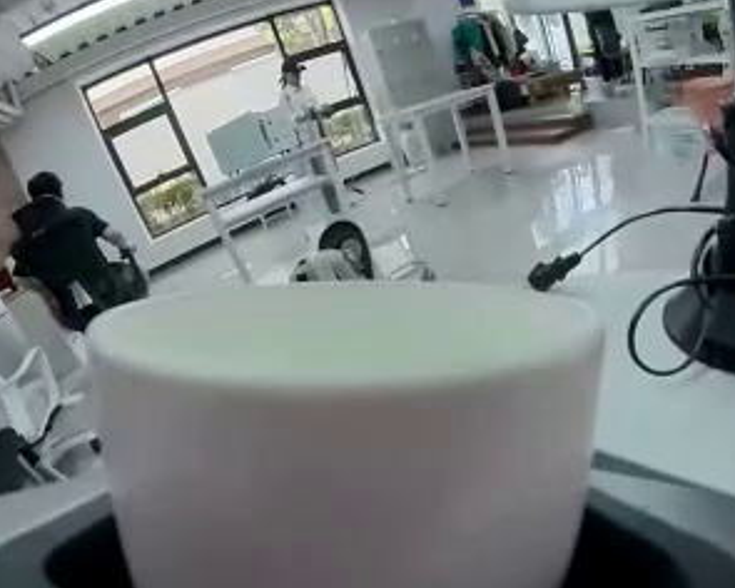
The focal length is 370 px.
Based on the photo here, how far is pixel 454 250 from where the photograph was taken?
6.761 ft

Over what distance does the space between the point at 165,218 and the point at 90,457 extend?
3554 millimetres

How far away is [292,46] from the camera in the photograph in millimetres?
4304

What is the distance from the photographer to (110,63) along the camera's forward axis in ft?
11.136

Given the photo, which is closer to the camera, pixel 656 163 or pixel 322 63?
pixel 656 163

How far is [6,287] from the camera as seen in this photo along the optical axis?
7.492 ft

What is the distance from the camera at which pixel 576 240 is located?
5.567ft

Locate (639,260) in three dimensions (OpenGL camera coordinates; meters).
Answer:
(1.128, 0.135, -1.395)

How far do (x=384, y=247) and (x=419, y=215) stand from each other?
52.2 cm

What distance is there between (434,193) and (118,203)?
11.839 feet

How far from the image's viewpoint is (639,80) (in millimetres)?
2350

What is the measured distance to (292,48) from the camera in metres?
4.313

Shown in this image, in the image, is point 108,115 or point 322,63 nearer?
point 108,115

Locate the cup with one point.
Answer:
[347, 474]

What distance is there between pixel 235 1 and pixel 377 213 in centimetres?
324.3

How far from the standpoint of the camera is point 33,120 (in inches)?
124.53

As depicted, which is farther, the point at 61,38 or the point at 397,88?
the point at 397,88

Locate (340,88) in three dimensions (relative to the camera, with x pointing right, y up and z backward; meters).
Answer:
(-0.347, 2.802, -4.744)
